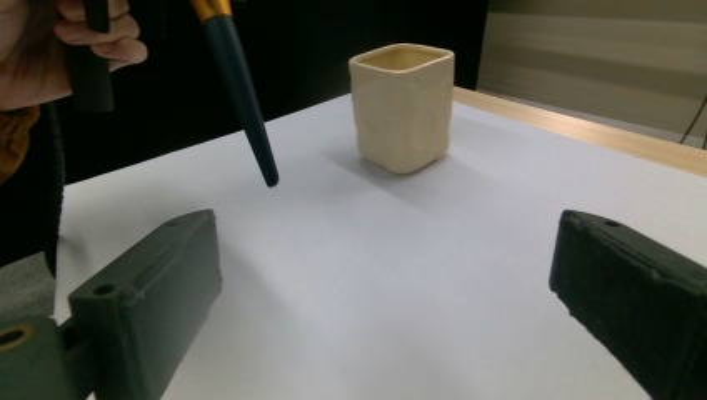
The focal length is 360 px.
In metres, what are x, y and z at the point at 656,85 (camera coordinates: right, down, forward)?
(0.978, -0.366, 1.158)

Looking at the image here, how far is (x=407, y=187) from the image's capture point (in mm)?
356

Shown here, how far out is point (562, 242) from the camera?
0.090 m

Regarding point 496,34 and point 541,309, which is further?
point 496,34

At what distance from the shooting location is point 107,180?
0.442 metres

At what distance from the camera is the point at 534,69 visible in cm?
142.3

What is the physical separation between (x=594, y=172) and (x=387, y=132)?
7.87 inches

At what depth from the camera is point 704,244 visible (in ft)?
0.839

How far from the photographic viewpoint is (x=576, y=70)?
1.315 meters

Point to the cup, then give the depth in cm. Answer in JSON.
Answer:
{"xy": [404, 109], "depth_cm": 32.6}

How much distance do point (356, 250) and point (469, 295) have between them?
3.64 inches

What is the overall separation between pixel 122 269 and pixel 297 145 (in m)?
0.406

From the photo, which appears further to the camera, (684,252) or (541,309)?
(684,252)

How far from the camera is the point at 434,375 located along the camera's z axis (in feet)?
0.657

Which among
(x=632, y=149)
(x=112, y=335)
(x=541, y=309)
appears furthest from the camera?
(x=632, y=149)

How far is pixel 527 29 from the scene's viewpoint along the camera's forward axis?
1376 mm

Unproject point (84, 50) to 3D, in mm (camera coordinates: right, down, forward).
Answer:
(-178, -99, 238)

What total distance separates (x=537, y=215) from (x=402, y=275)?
0.426 ft

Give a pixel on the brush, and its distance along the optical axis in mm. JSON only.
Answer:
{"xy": [242, 100], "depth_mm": 203}
